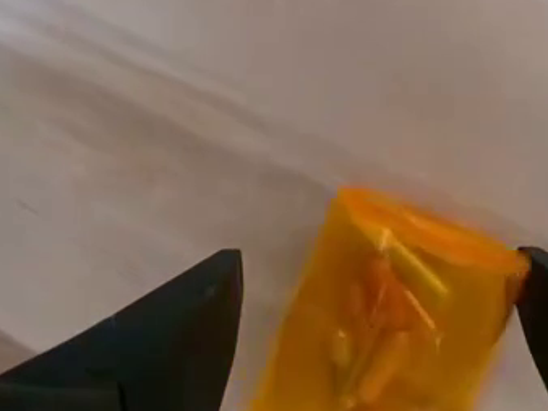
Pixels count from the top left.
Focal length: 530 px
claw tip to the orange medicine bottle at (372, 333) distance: 14 mm
